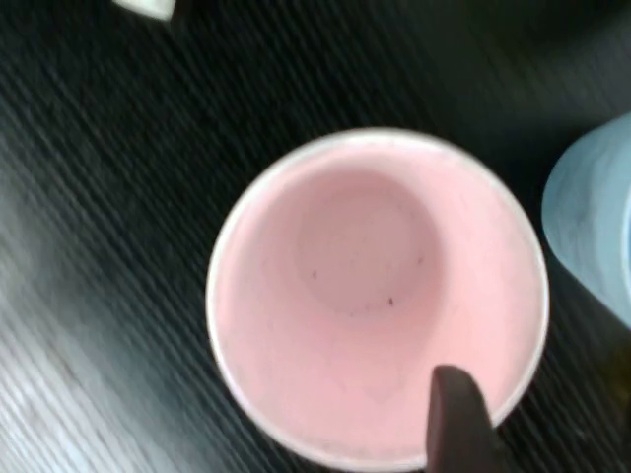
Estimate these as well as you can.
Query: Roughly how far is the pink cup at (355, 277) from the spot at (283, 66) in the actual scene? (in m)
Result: Best guess: 0.078m.
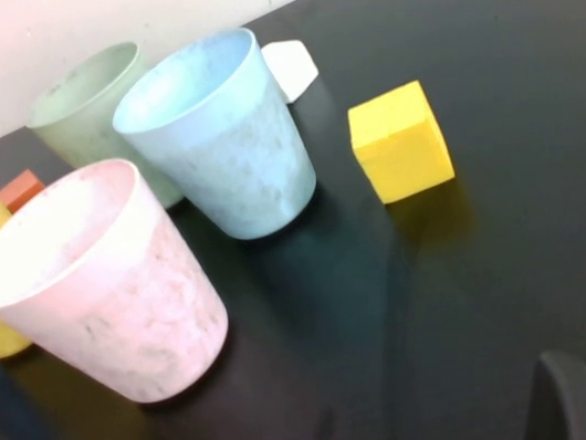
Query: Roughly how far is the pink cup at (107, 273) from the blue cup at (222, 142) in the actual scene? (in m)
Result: Best guess: 0.087m.
